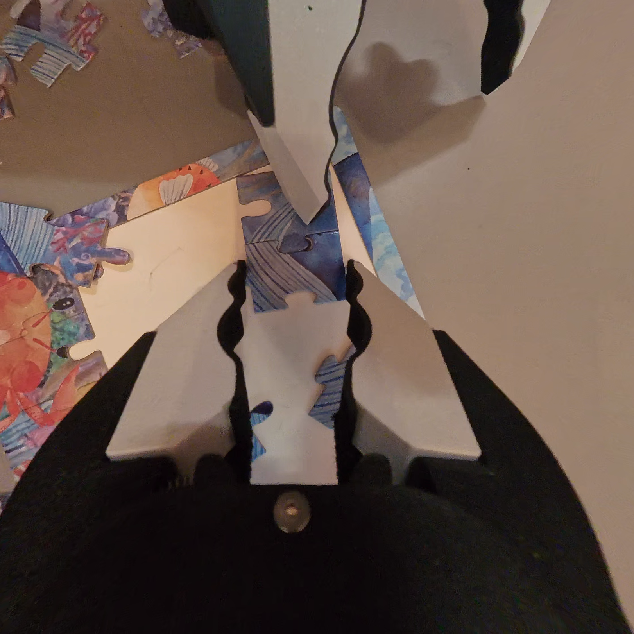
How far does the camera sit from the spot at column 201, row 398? I'd say 0.072 metres.
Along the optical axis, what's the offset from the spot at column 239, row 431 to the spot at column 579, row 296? That's about 0.085 metres.
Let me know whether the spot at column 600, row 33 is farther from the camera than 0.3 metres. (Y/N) N
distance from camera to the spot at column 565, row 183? Close to 0.157 metres.
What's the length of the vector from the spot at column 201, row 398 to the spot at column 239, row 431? About 0.012 metres apart.
